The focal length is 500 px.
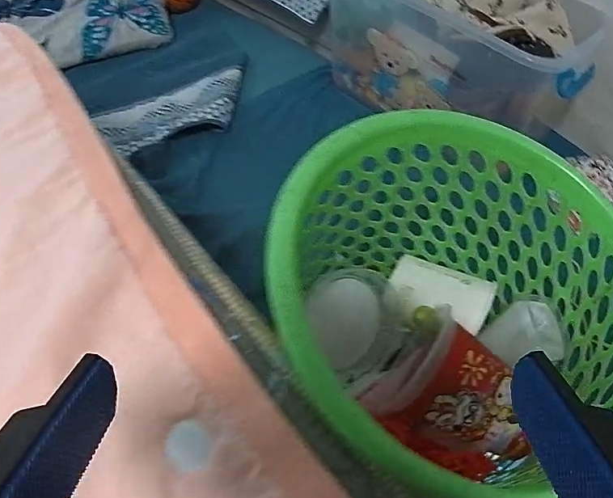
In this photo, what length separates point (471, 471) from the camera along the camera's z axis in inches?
12.05

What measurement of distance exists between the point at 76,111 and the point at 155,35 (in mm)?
709

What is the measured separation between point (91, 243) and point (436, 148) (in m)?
0.240

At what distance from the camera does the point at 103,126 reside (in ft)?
2.582

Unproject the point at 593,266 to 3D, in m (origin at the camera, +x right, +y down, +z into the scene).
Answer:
(0.218, 0.016, 0.335)

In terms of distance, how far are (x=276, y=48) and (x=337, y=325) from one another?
0.750 m

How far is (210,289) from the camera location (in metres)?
0.258

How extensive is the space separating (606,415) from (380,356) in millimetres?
304

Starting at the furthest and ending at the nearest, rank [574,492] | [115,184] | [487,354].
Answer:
1. [487,354]
2. [115,184]
3. [574,492]

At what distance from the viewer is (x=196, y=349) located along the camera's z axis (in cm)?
23.1

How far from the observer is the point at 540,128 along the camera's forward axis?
0.755m

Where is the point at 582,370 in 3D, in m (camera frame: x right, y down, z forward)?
(0.208, 0.095, 0.328)

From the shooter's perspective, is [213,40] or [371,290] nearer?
[371,290]

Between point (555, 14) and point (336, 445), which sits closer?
point (336, 445)

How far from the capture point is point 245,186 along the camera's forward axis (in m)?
0.710

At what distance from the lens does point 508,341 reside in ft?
1.198

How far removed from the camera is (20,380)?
0.208 meters
